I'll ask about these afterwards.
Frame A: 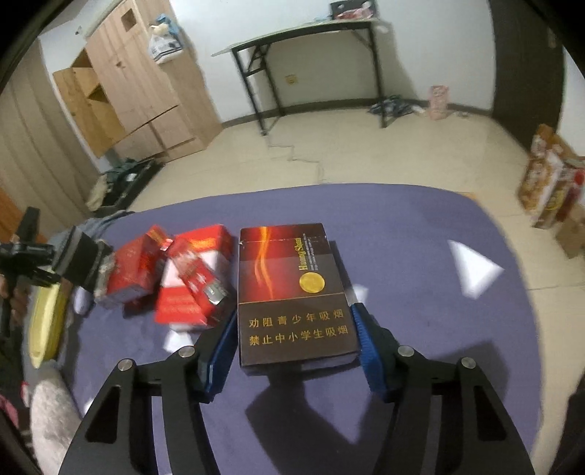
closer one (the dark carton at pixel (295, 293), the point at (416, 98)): dark carton at pixel (295, 293)
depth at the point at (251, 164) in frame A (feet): 4.6
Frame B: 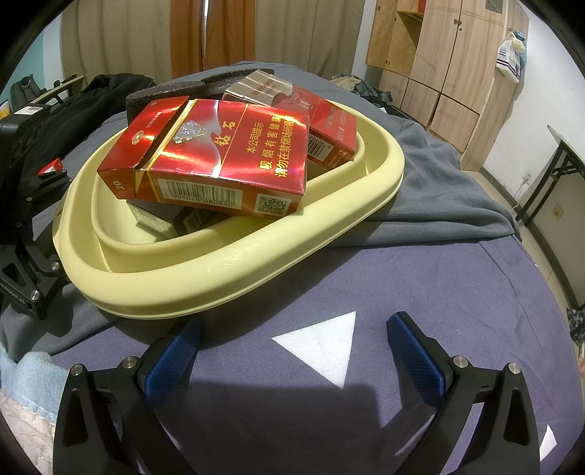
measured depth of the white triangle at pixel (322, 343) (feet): 0.3
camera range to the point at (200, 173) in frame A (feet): 5.1
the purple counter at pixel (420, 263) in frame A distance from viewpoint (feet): 0.6
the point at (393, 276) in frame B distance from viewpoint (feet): 0.4
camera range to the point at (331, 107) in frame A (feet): 5.5
